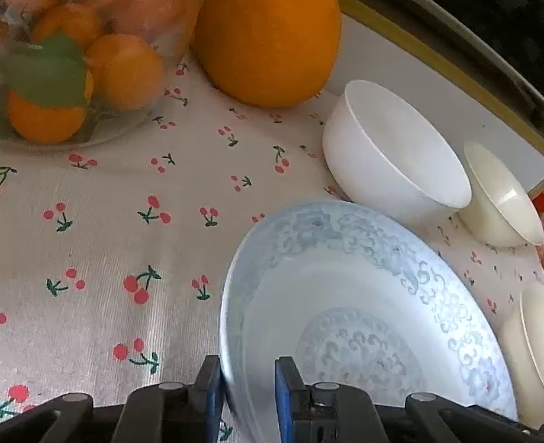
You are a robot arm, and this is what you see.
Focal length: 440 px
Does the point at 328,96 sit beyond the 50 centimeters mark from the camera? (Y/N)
N

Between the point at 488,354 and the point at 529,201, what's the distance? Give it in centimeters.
23.6 centimeters

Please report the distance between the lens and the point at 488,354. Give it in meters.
0.207 meters

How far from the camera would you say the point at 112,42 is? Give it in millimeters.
173 millimeters

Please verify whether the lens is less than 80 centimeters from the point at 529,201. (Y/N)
Y

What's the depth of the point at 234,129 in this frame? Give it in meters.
0.252 meters

